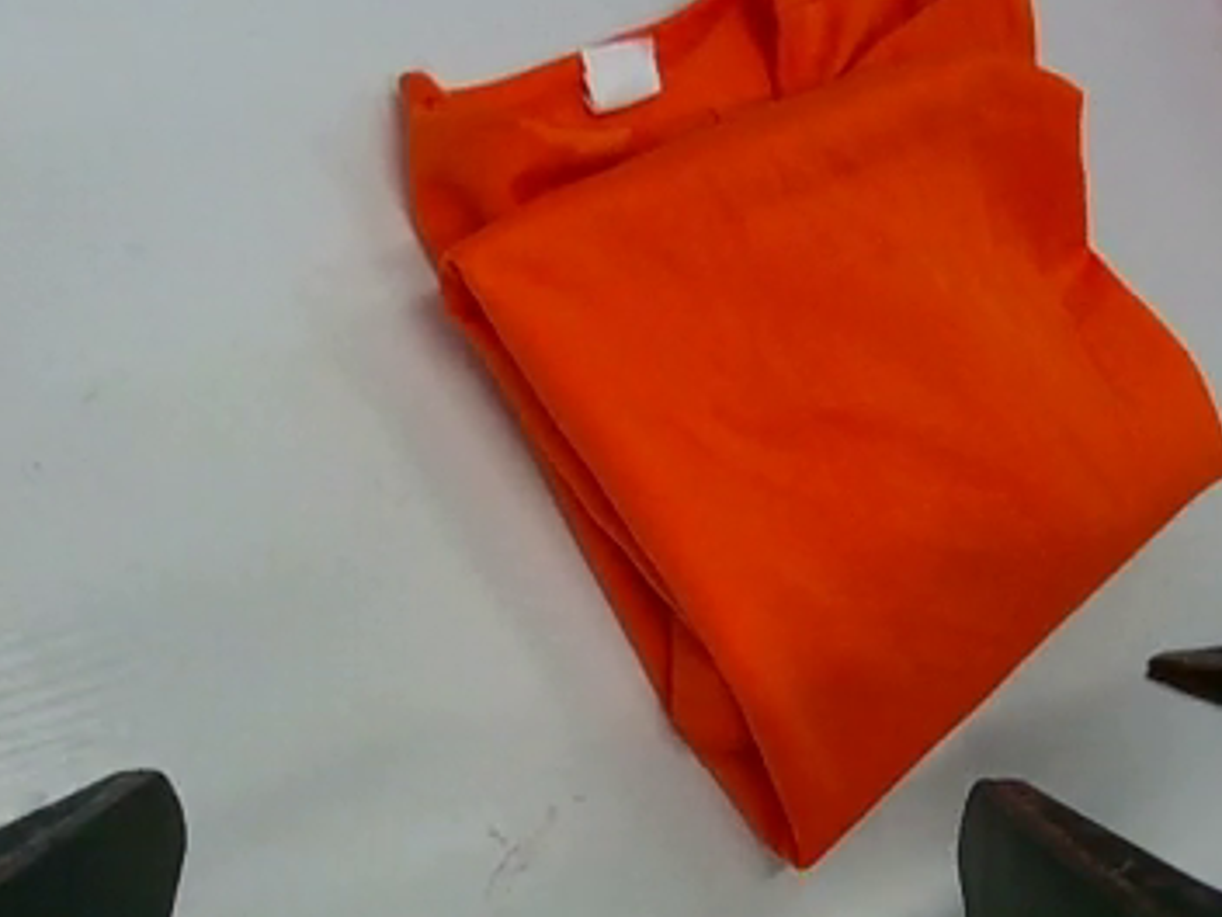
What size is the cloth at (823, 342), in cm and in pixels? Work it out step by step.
True span ~ 22.6 cm
Opposite edges: (684, 11), (976, 703)
Span in the image = sqrt((976 - 684)**2 + (703 - 11)**2) = 751 px
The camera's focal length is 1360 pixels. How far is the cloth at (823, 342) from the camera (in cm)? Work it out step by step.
Depth = focal length * true span / span in the image = 1360 * 22.6 / 751 = 40.9 cm
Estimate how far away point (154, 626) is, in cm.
30.6
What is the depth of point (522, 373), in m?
0.341
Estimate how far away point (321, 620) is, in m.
0.326
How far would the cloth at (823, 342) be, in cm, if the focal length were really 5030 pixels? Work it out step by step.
Depth = focal length * true span / span in the image = 5030 * 22.6 / 751 = 151.4 cm
